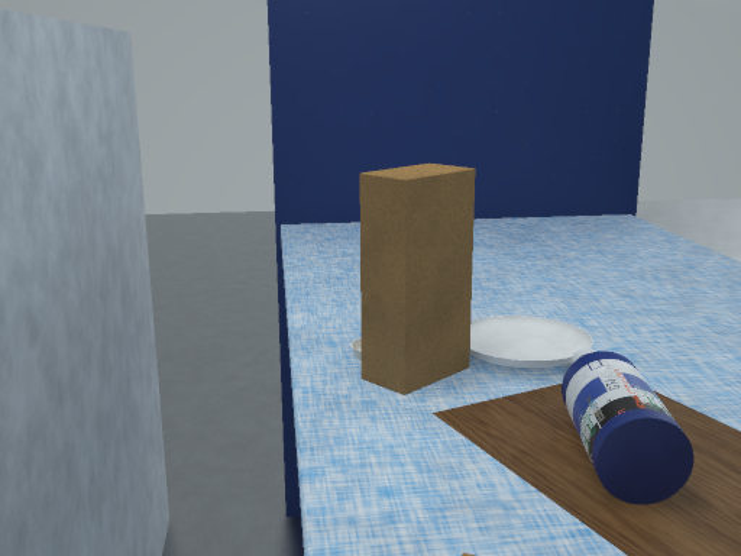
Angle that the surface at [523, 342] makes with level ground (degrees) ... 0°
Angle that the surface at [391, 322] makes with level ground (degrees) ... 90°
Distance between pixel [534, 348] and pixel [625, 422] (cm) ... 31.9 centimeters
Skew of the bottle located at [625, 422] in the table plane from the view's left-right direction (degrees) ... 88°
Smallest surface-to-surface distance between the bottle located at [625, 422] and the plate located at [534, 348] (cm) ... 5.0 centimeters
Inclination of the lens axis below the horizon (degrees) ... 15°
